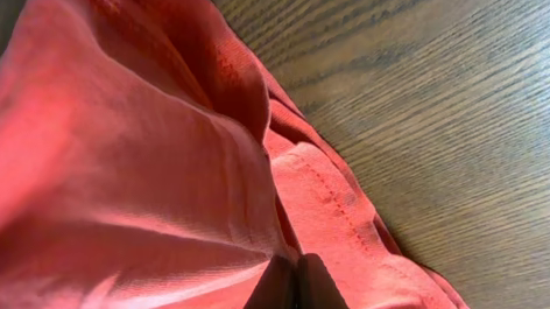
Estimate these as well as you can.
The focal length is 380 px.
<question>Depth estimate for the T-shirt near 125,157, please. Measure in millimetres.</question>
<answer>155 millimetres</answer>
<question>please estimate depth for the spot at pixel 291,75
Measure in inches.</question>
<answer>5.3 inches</answer>
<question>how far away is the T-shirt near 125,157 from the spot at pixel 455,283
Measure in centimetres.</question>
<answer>15.9 centimetres</answer>
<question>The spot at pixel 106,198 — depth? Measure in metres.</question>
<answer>0.171 metres</answer>
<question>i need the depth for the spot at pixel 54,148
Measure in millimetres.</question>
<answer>167 millimetres</answer>
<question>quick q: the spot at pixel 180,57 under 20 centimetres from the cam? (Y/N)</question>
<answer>Y</answer>
